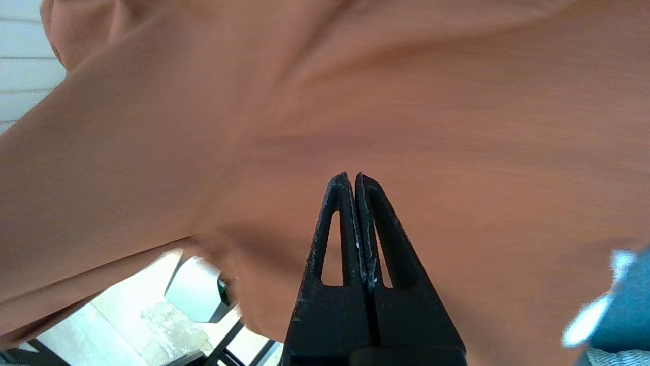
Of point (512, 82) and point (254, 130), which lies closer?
point (512, 82)

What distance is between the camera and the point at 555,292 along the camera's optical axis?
16.3 cm

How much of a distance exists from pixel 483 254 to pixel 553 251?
1.26 inches

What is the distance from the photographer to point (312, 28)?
0.175 m

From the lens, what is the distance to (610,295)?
17.1cm

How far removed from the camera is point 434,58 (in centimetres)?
16.0

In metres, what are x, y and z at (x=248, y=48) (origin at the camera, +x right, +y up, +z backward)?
(-0.044, 0.077, -0.185)

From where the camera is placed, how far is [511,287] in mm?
166

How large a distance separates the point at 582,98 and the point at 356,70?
10.5 cm

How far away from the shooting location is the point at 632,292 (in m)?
0.171

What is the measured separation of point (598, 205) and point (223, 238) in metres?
0.214

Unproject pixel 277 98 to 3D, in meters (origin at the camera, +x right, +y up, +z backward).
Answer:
(-0.029, 0.051, -0.194)

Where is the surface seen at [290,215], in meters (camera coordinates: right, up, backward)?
(-0.023, -0.019, -0.207)

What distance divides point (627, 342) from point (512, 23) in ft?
0.593

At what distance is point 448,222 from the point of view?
17.4 centimetres

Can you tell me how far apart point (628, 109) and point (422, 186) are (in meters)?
0.094

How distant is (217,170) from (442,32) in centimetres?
15.6

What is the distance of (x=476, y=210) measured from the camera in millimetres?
169

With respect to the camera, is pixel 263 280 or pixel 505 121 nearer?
pixel 505 121

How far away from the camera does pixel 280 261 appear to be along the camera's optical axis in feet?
0.694

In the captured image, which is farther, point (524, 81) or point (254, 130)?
point (254, 130)
